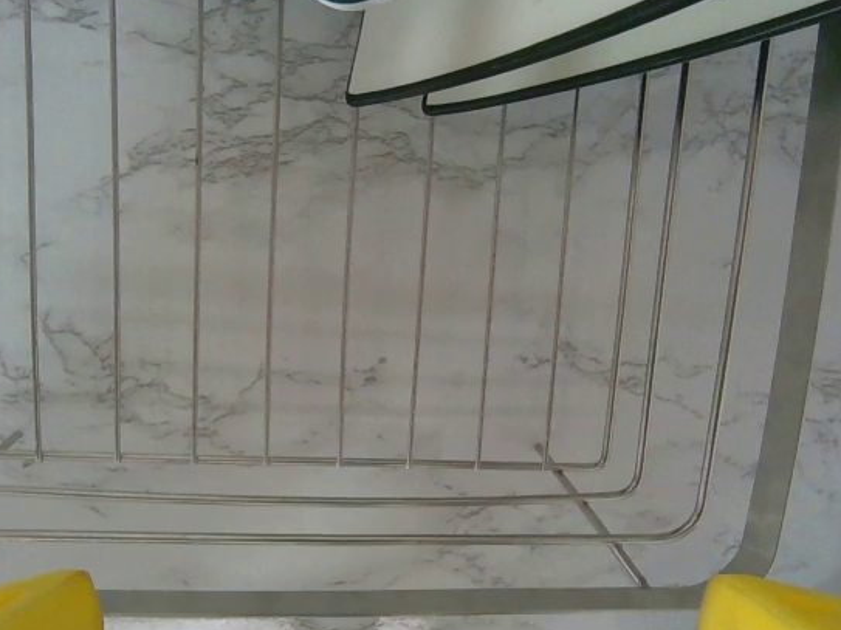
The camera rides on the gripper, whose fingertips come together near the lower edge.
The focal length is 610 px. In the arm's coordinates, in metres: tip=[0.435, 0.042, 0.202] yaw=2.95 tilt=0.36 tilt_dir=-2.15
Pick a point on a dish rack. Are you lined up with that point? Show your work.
Dish rack: pixel (838, 34)
Going straight down, the gripper lands at: (344, 406)
Gap right in the image ≈ 0.138 m
Gap up in the image ≈ 0.125 m
Image right, in the arm's axes = (cos(yaw), sin(yaw)) = (cos(2.95), sin(2.95)) = (-0.982, 0.190)
Image up, in the arm's axes = (-sin(yaw), cos(yaw)) = (-0.190, -0.982)
Move = gap right × image right + gap up × image up = 0.138 × (-0.982, 0.190) + 0.125 × (-0.190, -0.982) = (-0.159, -0.097) m
Goal = tip + move = (0.435, 0.042) + (-0.159, -0.097) = (0.276, -0.055) m
Length of the move = √((-0.159)² + (-0.097)²) = 0.186 m
Lined up (within 0.02 m)? 0.186 ≥ 0.02, so no
